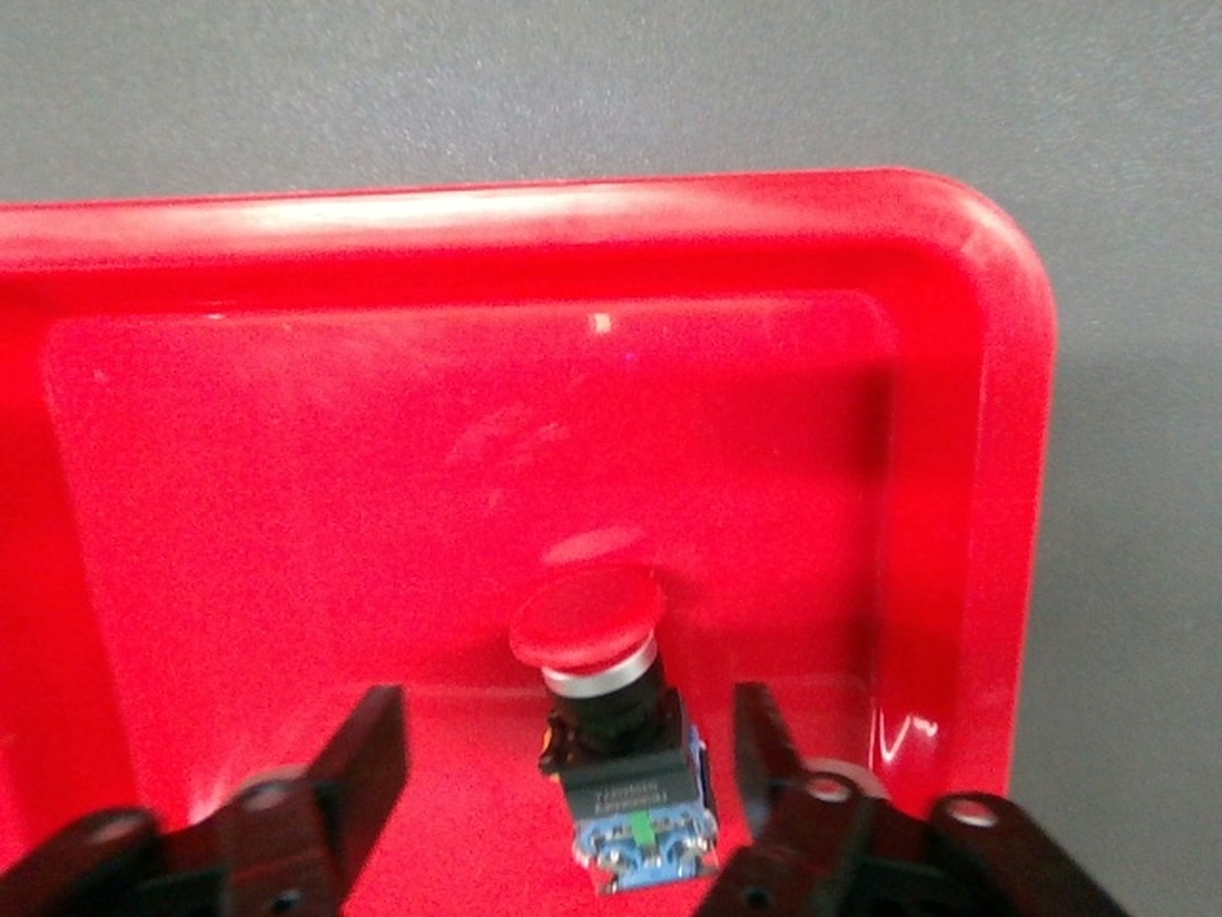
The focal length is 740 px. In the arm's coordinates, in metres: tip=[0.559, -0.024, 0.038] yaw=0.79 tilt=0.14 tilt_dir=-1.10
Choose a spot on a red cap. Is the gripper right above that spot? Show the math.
Red cap: at (587, 616)
Spot straight below the gripper: (574, 723)
Offset right in the image ≈ 0.003 m
Offset up in the image ≈ 0.024 m
Image right, in the arm's axes = (cos(yaw), sin(yaw)) = (cos(0.79), sin(0.79)) = (0.704, 0.710)
Image up, in the arm's axes = (-sin(yaw), cos(yaw)) = (-0.710, 0.704)
Move = offset right * image right + offset up * image up = 0.003 * (0.704, 0.710) + 0.024 * (-0.710, 0.704) = (-0.015, 0.019) m
Target = tip + move = (0.559, -0.024) + (-0.015, 0.019) = (0.544, -0.005) m
Distance to move = sqrt((-0.015)^2 + 0.019^2) = 0.024 m
Lined up (within 0.02 m)? 0.024 >= 0.02, so no
